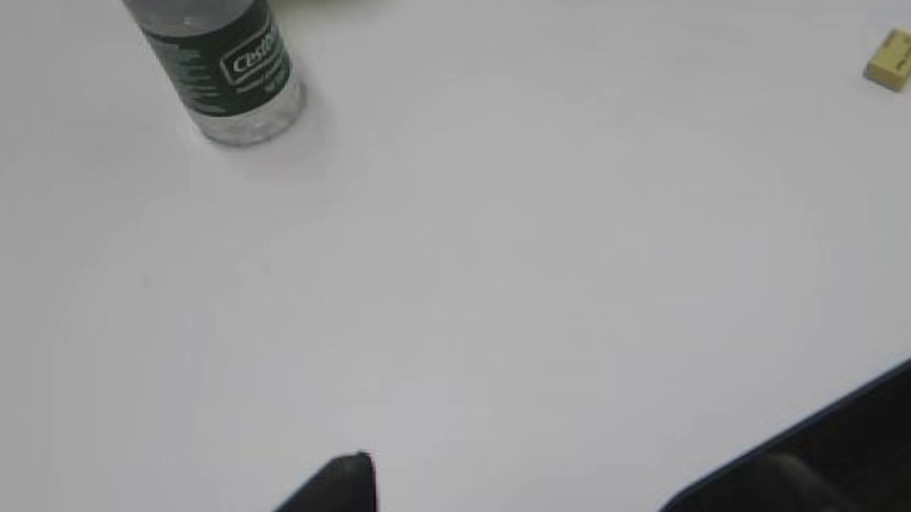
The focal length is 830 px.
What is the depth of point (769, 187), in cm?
41.5
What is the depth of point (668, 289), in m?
0.39
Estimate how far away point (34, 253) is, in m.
0.40
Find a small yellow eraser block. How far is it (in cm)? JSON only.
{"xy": [901, 51], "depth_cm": 44.4}
